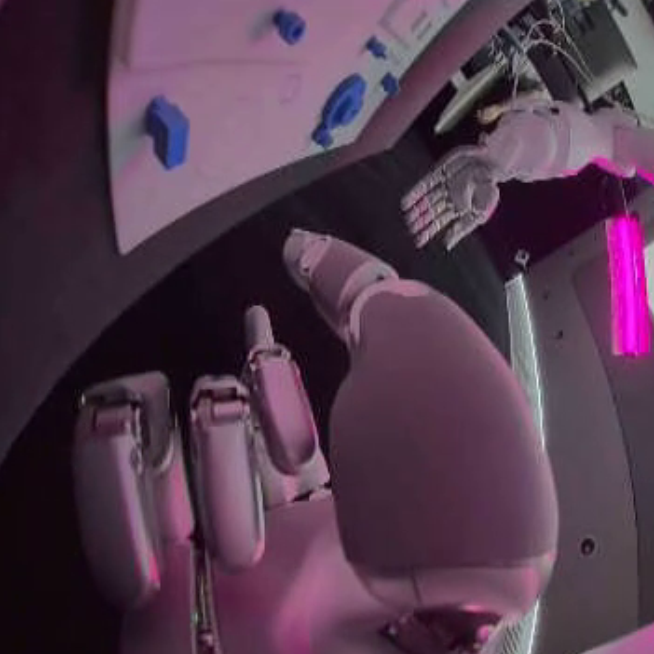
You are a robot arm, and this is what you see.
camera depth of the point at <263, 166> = 9 inches.
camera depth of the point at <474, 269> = 77 inches.
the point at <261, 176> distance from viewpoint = 10 inches.
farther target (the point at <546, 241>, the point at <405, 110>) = The point at <546, 241>.
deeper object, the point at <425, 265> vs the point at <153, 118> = The point at <425, 265>.
